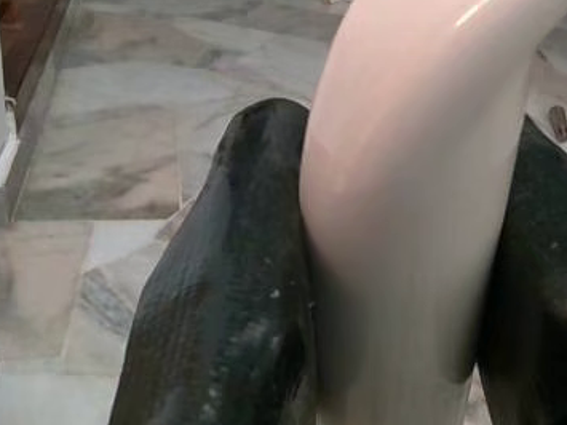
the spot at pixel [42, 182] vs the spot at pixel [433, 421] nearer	The spot at pixel [433, 421].
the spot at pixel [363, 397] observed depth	7.5 cm.
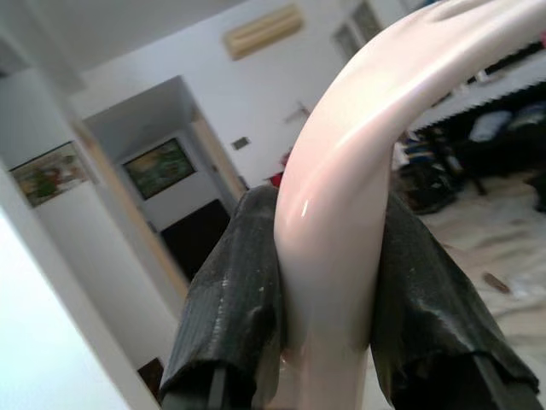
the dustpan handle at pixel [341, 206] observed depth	5.7 cm.
